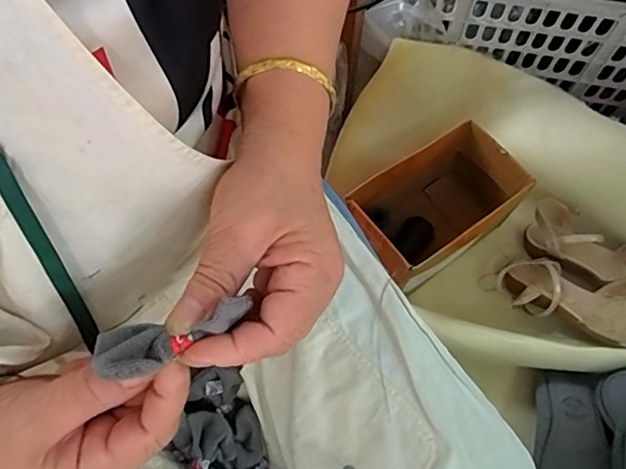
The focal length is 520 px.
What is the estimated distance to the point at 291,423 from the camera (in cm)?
35.3

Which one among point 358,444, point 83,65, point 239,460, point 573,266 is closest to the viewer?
point 83,65

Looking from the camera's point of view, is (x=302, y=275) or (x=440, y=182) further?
(x=440, y=182)

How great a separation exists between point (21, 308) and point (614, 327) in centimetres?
70.2

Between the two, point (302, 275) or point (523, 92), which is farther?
point (523, 92)

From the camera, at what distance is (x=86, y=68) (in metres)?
0.183

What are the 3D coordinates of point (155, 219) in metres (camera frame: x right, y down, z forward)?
(-0.078, -0.007, 0.267)

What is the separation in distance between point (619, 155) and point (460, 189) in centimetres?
23.8

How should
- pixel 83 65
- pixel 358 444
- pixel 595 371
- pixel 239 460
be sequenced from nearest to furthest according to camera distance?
pixel 83 65
pixel 358 444
pixel 239 460
pixel 595 371

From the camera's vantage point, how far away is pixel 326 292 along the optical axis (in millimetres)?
250

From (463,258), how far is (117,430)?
692 millimetres

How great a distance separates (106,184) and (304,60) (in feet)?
0.429

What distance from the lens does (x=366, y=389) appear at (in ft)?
1.114

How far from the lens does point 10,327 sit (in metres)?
0.270

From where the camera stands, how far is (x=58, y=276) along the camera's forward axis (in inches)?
9.89

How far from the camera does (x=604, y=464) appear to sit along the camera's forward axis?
63.3cm

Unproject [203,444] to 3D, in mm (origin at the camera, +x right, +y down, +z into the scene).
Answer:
(-75, 144, 356)

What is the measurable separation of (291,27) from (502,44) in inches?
24.39

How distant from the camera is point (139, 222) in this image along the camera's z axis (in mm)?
261

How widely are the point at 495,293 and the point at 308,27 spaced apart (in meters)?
0.628

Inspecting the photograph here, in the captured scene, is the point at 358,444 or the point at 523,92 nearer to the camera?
the point at 358,444

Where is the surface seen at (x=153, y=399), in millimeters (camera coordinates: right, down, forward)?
(-75, 78, 247)

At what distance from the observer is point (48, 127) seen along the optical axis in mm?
193
